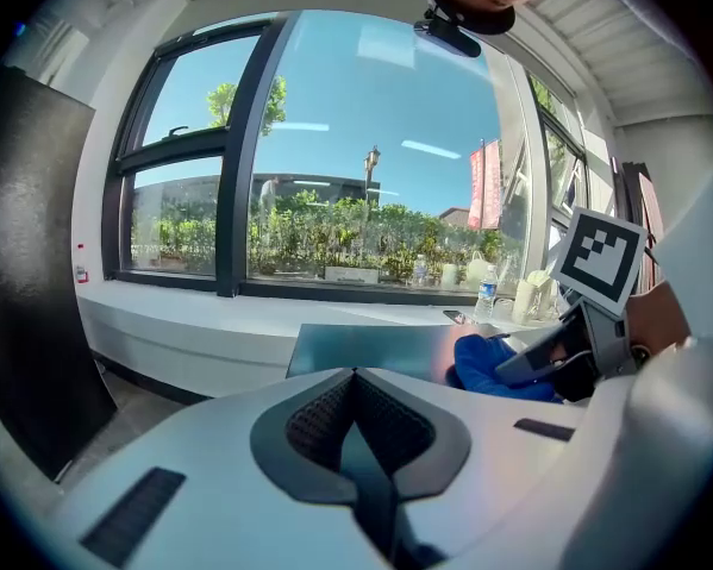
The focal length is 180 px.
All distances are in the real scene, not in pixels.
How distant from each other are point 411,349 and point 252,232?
2.553 ft

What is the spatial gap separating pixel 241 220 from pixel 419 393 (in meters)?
0.801

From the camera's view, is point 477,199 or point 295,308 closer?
point 295,308

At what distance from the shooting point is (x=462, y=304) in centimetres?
84.5

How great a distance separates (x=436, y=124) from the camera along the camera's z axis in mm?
701

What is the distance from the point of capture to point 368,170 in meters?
0.723

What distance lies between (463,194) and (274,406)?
1097mm

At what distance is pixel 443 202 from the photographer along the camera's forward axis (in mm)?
807

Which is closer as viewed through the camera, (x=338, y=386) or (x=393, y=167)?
(x=338, y=386)

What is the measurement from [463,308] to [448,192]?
590 millimetres

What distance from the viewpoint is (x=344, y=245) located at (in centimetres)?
78.8

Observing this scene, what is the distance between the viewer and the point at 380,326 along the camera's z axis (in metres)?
0.332

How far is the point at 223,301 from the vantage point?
578 millimetres

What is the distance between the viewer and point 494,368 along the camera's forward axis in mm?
169

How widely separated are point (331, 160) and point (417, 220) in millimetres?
482

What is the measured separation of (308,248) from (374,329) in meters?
0.564

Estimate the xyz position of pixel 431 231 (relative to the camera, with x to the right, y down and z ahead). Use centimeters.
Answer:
(37.1, -26.4, 83.2)

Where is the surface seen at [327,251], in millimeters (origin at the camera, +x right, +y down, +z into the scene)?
(-127, -149, 784)

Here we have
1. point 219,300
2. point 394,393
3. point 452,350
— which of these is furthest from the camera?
point 219,300

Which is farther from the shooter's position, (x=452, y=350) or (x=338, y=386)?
(x=452, y=350)

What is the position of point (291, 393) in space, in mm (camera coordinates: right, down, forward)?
(-30, 50, 73)

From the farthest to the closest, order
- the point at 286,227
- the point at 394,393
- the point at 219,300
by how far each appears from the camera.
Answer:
the point at 286,227
the point at 219,300
the point at 394,393

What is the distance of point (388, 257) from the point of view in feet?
2.728
